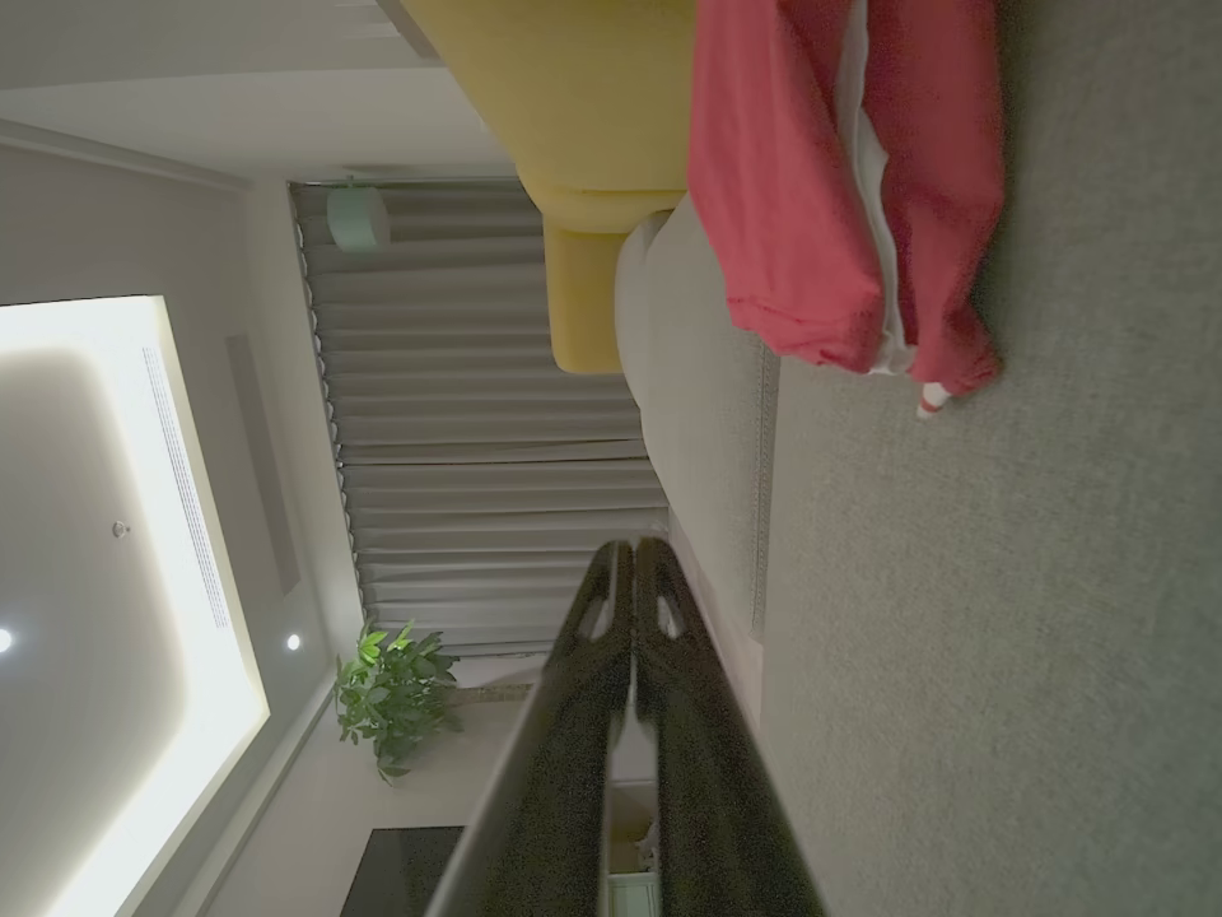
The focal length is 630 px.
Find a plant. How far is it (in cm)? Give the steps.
Pixel: (392, 685)
Edges: (341, 740), (447, 654)
Span in the image = sqrt((447 - 341)^2 + (740 - 654)^2) = 136 px
Real span: about 72.8 cm
Distance = focal length * real span / span in the image = 630 * 72.8 / 136 = 337.2 cm
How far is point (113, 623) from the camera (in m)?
2.605
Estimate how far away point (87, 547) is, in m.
2.479
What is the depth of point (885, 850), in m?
0.234
